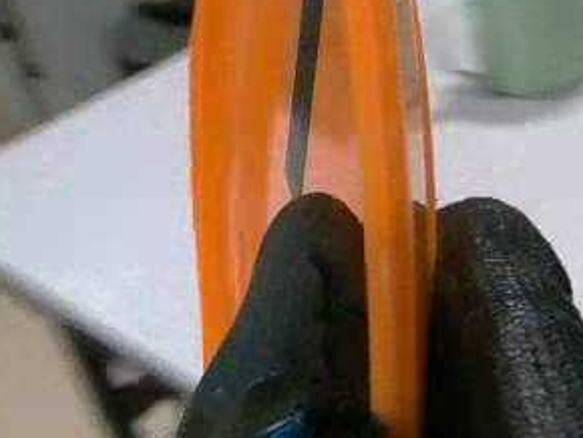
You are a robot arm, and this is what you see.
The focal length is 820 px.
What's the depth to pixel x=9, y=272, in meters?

0.447

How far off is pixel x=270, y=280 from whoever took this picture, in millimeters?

74

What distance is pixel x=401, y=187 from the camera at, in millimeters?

65

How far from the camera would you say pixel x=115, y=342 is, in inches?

14.5

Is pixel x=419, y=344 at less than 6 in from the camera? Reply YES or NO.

YES

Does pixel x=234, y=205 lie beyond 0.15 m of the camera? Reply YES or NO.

YES

